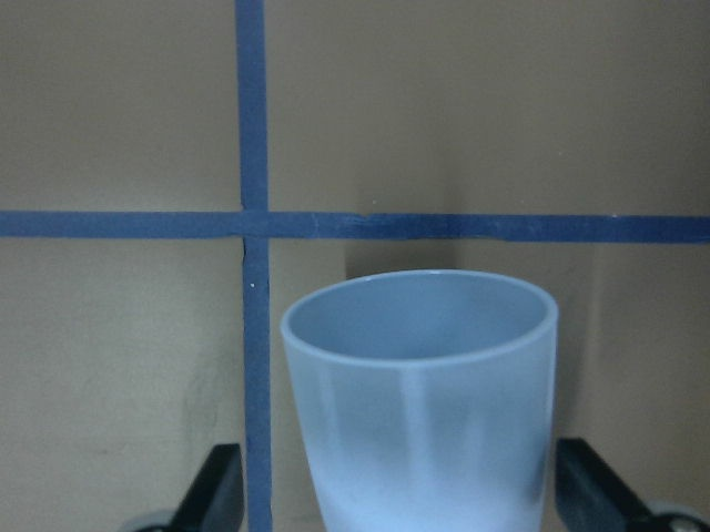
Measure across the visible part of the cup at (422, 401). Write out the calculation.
Physical size ≈ 7.4 cm
Edge pixels: (295, 401), (551, 401)
Size in pixels = 551 - 295 = 256 px
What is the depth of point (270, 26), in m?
0.178
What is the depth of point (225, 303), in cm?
19.5
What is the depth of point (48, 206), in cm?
19.1
